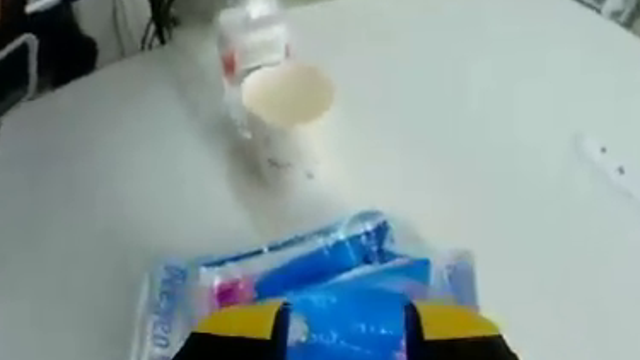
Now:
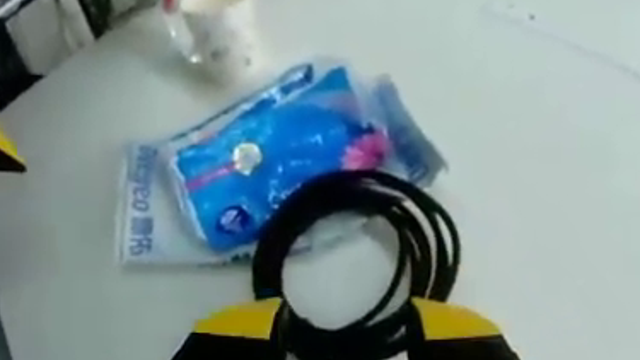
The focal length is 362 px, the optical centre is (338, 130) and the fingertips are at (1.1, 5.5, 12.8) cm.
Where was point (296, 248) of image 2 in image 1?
out of view
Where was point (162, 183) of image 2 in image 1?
[188, 319]
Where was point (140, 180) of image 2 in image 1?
[162, 312]
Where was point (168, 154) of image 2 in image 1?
[197, 282]
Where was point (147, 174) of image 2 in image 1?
[171, 306]
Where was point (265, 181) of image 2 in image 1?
[306, 358]
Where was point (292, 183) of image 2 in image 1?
out of view
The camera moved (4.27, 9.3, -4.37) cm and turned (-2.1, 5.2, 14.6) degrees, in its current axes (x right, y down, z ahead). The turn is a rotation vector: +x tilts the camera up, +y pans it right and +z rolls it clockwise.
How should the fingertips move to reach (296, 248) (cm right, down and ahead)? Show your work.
Match in image 1: out of view, so can't triangulate
Depth by eye ~ 19.4 cm
Right of the camera ~ -2.4 cm
Down from the camera ~ 6.6 cm
From the fingertips = (right, down, depth) - fingertips = (-2.4, 6.6, 19.4) - (1.1, 5.5, 12.8) = (-3.5, 1.1, 6.6) cm
Would the fingertips close on that exact spot? no
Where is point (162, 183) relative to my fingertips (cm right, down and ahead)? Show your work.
Match in image 1: (188, 319)
Lens distortion: too large to triangulate
Depth by eye ~ 22.7 cm
Right of the camera ~ -12.1 cm
Down from the camera ~ 3.6 cm
From the fingertips = (right, down, depth) - fingertips = (-12.1, 3.6, 22.7) - (1.1, 5.5, 12.8) = (-13.2, -1.9, 9.9) cm
Would the fingertips close on that exact spot? no
